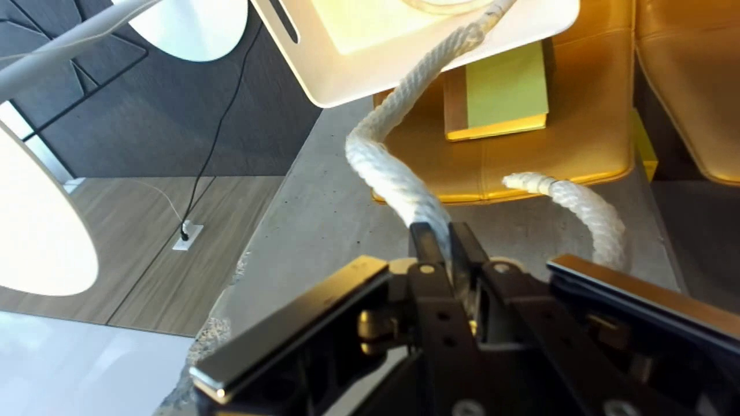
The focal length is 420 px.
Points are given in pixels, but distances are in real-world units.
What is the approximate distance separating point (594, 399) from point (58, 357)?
6.210 ft

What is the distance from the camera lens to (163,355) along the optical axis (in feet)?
4.612

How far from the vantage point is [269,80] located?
1.602 meters

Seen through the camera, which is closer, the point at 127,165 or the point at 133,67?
the point at 133,67

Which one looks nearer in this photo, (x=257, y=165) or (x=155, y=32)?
(x=155, y=32)

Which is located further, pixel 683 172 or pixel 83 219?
pixel 683 172

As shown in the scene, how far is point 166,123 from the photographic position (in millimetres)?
1912

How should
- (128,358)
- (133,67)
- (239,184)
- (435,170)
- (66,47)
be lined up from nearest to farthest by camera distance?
(435,170) → (66,47) → (128,358) → (133,67) → (239,184)

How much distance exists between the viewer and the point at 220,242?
176.6cm

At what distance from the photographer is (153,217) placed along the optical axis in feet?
6.519

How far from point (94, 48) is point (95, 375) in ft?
4.153

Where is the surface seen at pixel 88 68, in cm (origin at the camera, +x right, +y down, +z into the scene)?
(-119.2, -59.2, 180.1)

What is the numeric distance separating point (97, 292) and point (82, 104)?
35.10 inches

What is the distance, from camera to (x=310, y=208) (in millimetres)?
885

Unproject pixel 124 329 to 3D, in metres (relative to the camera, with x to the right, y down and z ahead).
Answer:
(-0.881, 0.439, 1.525)

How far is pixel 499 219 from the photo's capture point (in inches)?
30.78

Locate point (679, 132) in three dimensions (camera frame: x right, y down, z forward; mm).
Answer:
(394, -96, 538)

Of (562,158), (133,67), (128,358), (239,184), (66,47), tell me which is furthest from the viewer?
(239,184)

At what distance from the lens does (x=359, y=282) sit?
120 mm

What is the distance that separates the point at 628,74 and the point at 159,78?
1.724 m

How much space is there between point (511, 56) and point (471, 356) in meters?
0.629

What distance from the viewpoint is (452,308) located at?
0.101 meters

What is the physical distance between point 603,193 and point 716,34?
28.4 centimetres
